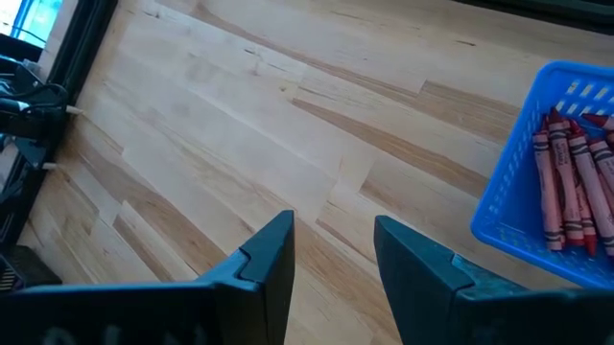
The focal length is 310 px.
- jaw tip to the blue basket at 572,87 distance: 18 centimetres
- the red crayon at 600,120 left-right offset relative to the gripper: right: 17 centimetres
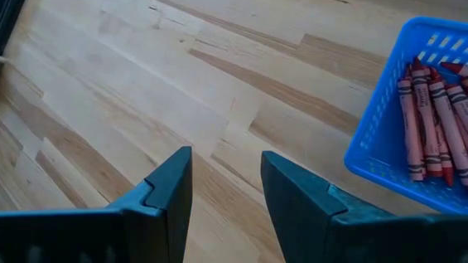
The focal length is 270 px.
- jaw tip to the blue basket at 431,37 distance: 18 centimetres
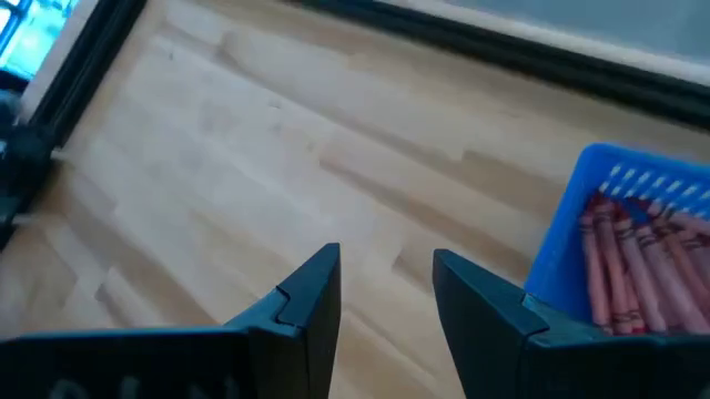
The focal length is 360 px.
- jaw tip to the blue basket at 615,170 distance: 17 centimetres
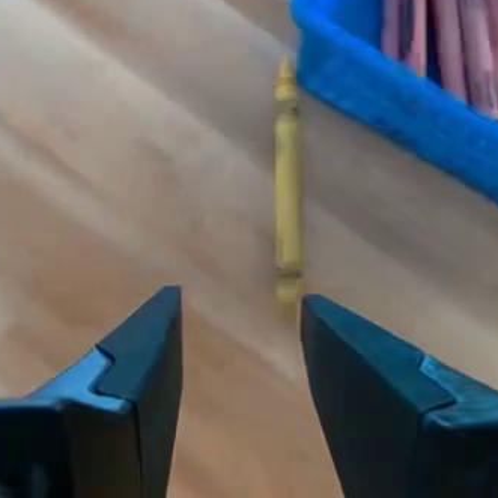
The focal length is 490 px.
- jaw tip to the yellow crayon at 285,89 distance: 10 centimetres
